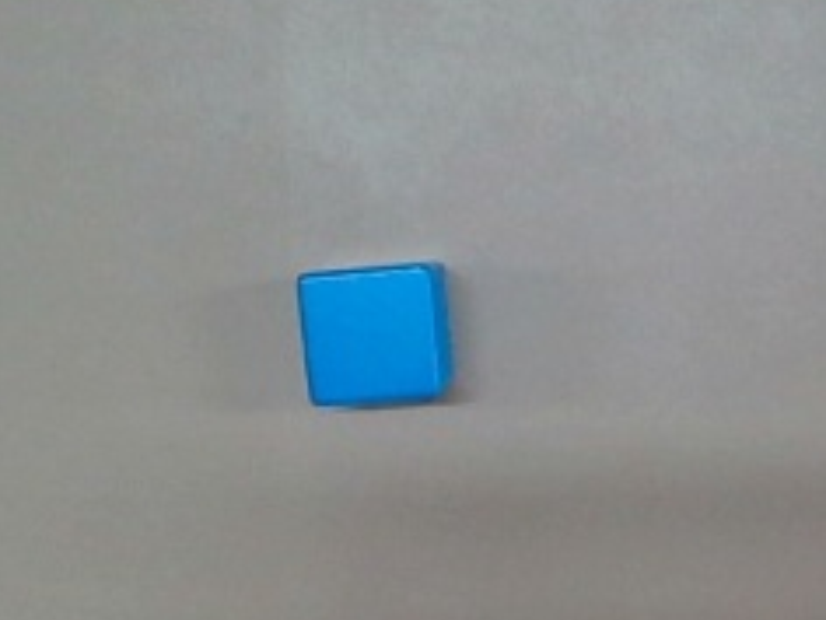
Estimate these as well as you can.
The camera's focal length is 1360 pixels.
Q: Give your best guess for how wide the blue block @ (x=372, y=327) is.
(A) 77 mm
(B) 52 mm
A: (B)
